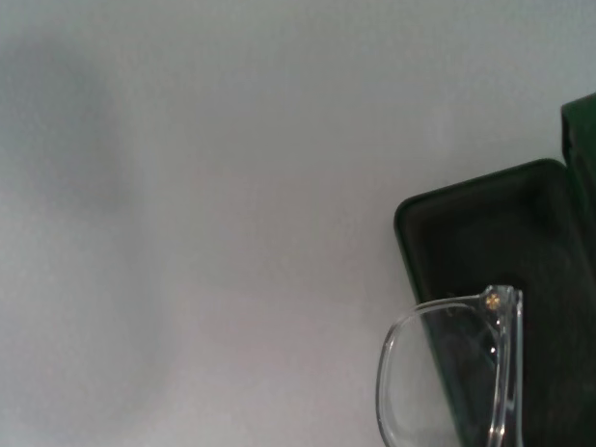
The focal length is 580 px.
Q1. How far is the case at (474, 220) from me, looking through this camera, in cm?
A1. Somewhere near 21.6 cm.

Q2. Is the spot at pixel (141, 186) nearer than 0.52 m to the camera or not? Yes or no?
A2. Yes.

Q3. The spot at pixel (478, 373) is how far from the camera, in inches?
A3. That's 8.0 in.

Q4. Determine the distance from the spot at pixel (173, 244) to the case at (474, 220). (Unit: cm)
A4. Best guess: 11.6 cm.

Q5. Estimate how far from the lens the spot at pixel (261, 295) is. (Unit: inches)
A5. I'd say 8.8 in.

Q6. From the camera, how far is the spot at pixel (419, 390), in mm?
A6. That's 210 mm.

